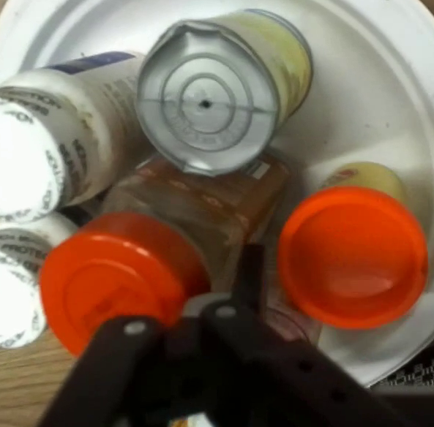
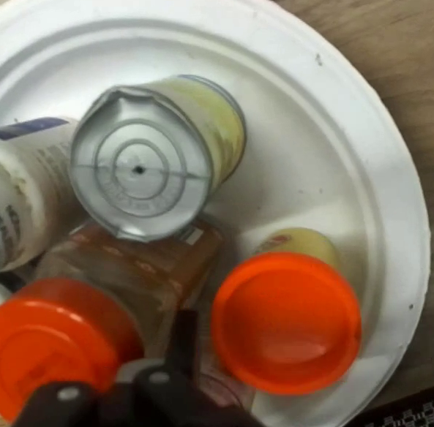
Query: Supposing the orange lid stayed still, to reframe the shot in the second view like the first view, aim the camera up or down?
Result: Down
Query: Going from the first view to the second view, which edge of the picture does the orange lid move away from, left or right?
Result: Right
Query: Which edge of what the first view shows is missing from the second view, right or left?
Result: Left
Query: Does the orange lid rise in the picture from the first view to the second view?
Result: No
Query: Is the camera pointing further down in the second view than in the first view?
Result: No
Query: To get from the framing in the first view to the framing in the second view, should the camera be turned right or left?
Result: Right
